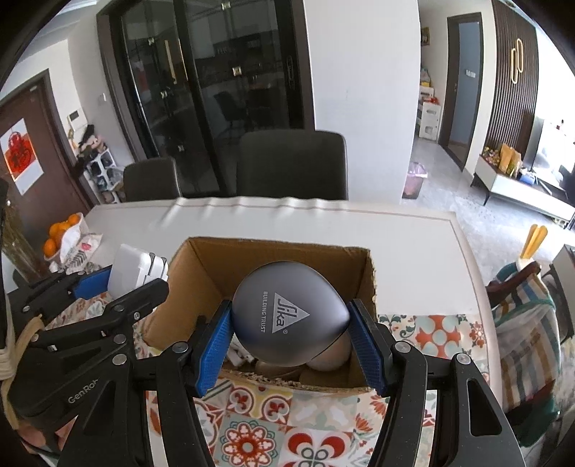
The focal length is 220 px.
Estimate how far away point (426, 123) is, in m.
2.48
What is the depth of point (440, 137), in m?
2.48
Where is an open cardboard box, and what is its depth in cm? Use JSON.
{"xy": [212, 266], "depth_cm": 30.7}
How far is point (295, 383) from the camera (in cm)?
15.1
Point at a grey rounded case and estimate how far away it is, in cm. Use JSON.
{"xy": [289, 319], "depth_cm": 9.4}
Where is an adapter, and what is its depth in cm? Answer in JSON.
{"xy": [132, 269], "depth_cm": 12.4}
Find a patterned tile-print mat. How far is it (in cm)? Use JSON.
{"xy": [431, 334], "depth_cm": 29.0}
